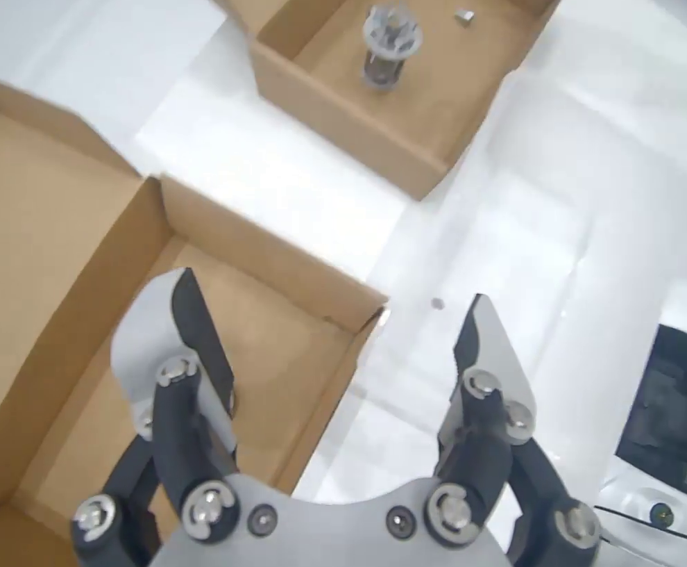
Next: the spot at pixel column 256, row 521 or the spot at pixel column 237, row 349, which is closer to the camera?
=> The spot at pixel column 256, row 521.
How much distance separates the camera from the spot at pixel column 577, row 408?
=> 0.345 m.
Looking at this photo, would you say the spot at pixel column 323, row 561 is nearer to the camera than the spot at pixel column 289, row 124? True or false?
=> True.
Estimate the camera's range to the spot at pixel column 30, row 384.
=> 0.223 m.
